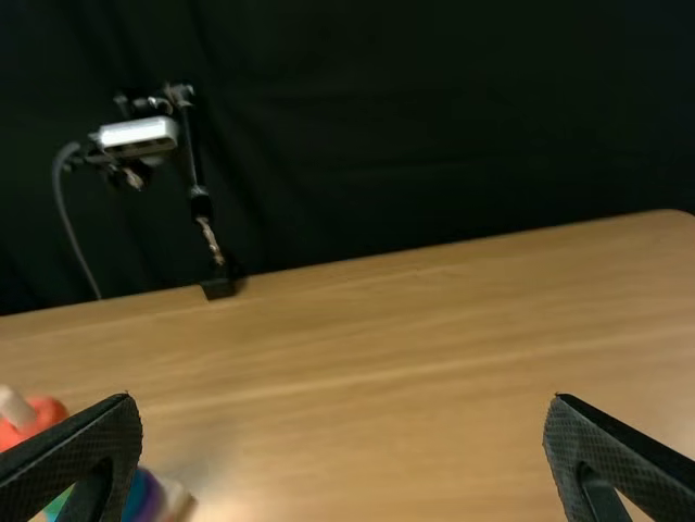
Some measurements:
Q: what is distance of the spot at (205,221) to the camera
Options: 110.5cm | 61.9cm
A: 61.9cm
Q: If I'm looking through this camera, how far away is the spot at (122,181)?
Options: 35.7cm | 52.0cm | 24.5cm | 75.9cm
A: 52.0cm
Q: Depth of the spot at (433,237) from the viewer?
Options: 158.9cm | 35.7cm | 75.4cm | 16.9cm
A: 75.4cm
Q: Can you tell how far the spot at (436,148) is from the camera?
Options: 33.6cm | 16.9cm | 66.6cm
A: 66.6cm
